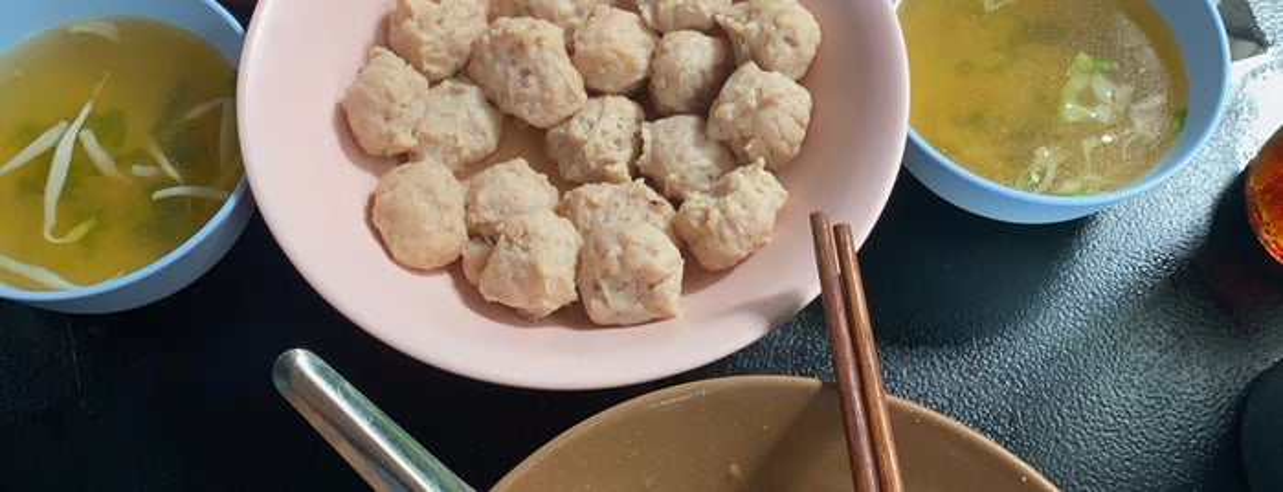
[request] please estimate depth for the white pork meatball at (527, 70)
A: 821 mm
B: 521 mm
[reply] B
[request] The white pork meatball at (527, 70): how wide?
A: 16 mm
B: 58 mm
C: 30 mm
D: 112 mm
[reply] C
